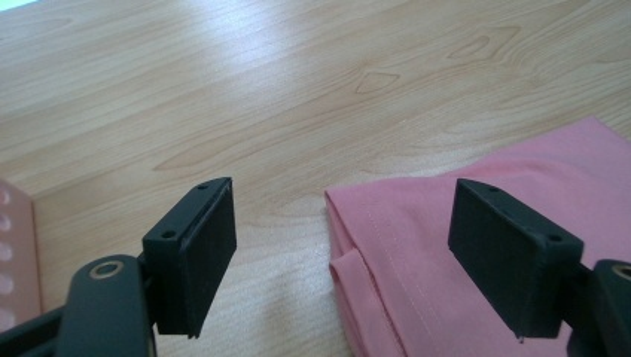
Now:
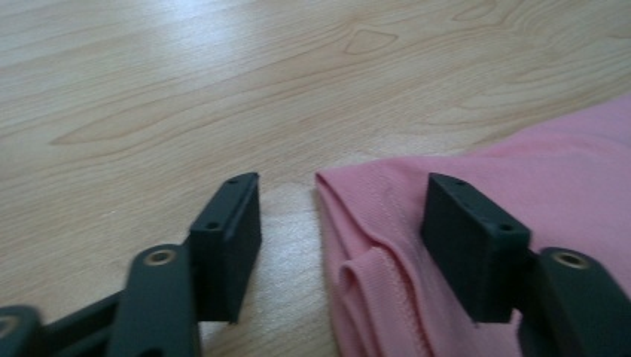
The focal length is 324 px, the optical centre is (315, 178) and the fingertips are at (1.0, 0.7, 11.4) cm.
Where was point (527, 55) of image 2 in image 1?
[512, 84]
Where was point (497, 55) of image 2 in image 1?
[485, 86]
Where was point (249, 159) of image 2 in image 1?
[282, 178]
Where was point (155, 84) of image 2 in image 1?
[217, 125]
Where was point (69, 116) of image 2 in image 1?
[163, 150]
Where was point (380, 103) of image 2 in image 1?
[381, 132]
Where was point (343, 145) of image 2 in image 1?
[350, 165]
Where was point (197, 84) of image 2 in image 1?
[245, 123]
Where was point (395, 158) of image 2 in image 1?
[387, 175]
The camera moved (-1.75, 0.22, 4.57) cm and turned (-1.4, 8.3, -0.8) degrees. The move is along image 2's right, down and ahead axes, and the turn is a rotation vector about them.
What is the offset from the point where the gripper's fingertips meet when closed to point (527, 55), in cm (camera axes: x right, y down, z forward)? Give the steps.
In image 1: (512, 84)
Lens distortion: small
With the camera's turn undone = (512, 84) rotated by (1.4, -8.3, 0.8) degrees = (455, 85)
Disparity in x = 455 − 527 = -72 px
Pixels from centre = 455 − 315 = 140 px
Depth = (focal length × move right − pixels from centre × move ahead) / disparity = (324 × (-1.75) − 140 × 4.57) / (-72) = (-567 − 639.8) / (-72) = -1206.8 / (-72) = 16.8 cm
Right of the camera ≈ 11.1 cm
Down from the camera ≈ -6.5 cm
From the fingertips = (right, down, depth) − fingertips = (11.1, -6.5, 16.8) − (1.0, 0.7, 11.4) = (10.1, -7.2, 5.4) cm
Between the fingers? no
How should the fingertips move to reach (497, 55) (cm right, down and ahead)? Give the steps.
In image 1: (485, 86)
Lens distortion: small
With the camera's turn undone = (485, 86) rotated by (1.4, -8.3, 0.8) degrees = (431, 85)
Disparity in x = 431 − 497 = -66 px
Pixels from centre = 431 − 315 = 116 px
Depth = (focal length × move right − pixels from centre × move ahead) / disparity = (324 × (-1.75) − 116 × 4.57) / (-66) = (-567 − 530.12) / (-66) = -1097.12 / (-66) = 16.6 cm
Right of the camera = (x − centre x) × depth / focal length = (497 − 315) × 16.6 / 324 = 9.3 cm
Down from the camera = (y − centre y) × depth / focal length = (55 − 178) × 16.6 / 324 = -6.3 cm
From the fingertips = (right, down, depth) − fingertips = (9.3, -6.3, 16.6) − (1.0, 0.7, 11.4) = (8.3, -7.0, 5.2) cm
Between the fingers? no
